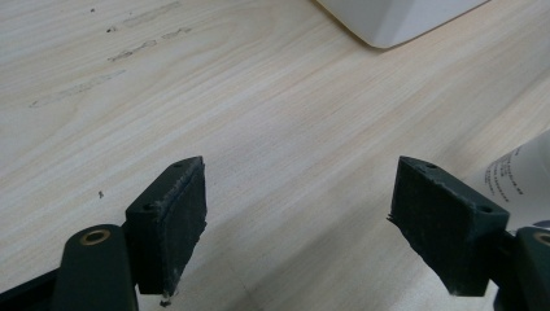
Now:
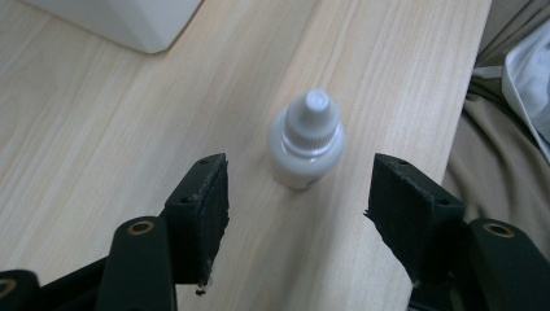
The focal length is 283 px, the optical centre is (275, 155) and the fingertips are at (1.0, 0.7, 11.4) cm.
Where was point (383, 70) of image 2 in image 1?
out of view
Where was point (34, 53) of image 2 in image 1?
[266, 3]
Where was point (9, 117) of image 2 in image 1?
[222, 34]
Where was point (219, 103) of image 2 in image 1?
[417, 113]
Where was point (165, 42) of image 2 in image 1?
[394, 40]
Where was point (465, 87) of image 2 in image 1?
out of view
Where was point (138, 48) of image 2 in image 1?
[362, 36]
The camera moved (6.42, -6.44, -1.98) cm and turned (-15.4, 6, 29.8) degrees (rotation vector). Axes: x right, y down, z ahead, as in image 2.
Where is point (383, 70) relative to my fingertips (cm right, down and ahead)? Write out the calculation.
In image 1: out of view, so can't triangulate
Estimated depth: about 17.1 cm
Right of the camera = (x - centre x) * depth / focal length = (383 - 275) * 17.1 / 283 = 6.5 cm
Down from the camera = (y - centre y) * depth / focal length = (70 - 155) * 17.1 / 283 = -5.1 cm
Offset = (right, down, depth) - fingertips = (6.5, -5.1, 17.1) - (1.0, 0.7, 11.4) = (5.5, -5.8, 5.7) cm
Would closing now pinch that exact spot? no
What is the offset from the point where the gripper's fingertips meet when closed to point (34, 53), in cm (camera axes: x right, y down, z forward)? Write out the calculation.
In image 1: (266, 3)
Lens distortion: small
Corrected for the turn = (266, 3) rotated by (15.4, -6, -29.8) degrees = (118, -76)
Shift in y = -76 - 53 = -129 px
Pixels from centre = -76 - 155 = -231 px
Depth = (focal length * move down - pixels from centre * move ahead) / shift = (283 * (-6.44) - (-231) * (-1.98)) / (-129) = (-1822.52 - 457.38) / (-129) = -2279.9 / (-129) = 17.7 cm
Right of the camera: about -15.3 cm
Down from the camera: about -6.5 cm
Offset = (right, down, depth) - fingertips = (-15.3, -6.5, 17.7) - (1.0, 0.7, 11.4) = (-16.3, -7.2, 6.3) cm
Would closing now pinch that exact spot? no
